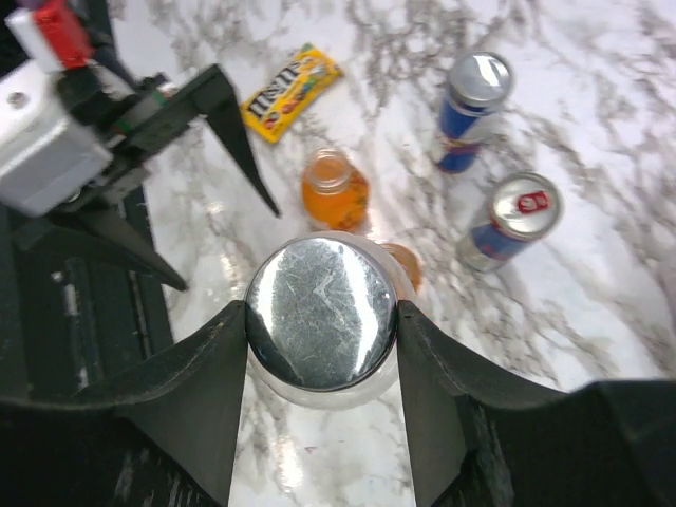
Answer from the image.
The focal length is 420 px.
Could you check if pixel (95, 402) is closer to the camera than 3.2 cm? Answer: No.
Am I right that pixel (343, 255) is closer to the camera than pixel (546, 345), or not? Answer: Yes.
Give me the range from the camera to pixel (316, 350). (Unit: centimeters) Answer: 13.5 cm.
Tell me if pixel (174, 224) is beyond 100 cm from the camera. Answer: No.
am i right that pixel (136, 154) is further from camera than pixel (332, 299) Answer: Yes.
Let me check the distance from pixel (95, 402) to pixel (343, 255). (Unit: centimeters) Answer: 9.1 cm.
